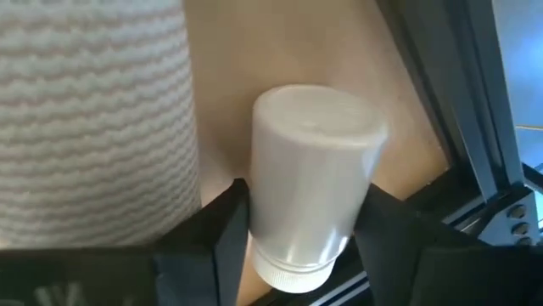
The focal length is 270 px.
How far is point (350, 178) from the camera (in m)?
0.075
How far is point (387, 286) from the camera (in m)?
0.074
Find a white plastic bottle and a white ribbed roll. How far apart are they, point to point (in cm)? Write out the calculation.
White plastic bottle: pixel (310, 182), depth ≈ 7.4 cm
White ribbed roll: pixel (94, 120), depth ≈ 4.9 cm
Difference across the image ≈ 4.5 cm
Depth difference = 7.4 - 4.9 = 2.5 cm
Total distance = √(difference across the image² + depth difference²) = √(4.5² + 2.5²) = 5.1 cm
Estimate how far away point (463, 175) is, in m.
0.135
